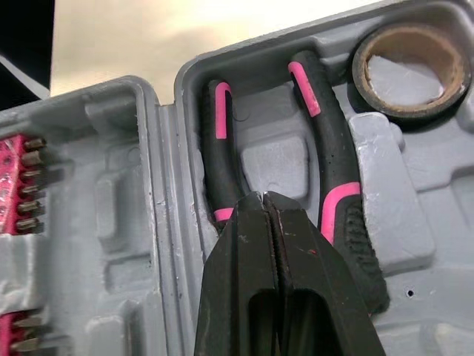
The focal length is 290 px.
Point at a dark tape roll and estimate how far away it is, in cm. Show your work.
Pixel: (420, 41)
Endpoints: (371, 33), (446, 108)
Size in the image = sqrt((446 - 371)^2 + (108 - 33)^2) = 106 px
Physical size ≈ 4.0 cm
Distance = focal length * physical size / size in the image = 290 * 4.0 / 106 = 10.9 cm
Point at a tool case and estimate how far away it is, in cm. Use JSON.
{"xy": [109, 274], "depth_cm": 11.0}
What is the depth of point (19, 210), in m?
0.12
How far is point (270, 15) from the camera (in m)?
0.14
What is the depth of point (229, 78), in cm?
12.3
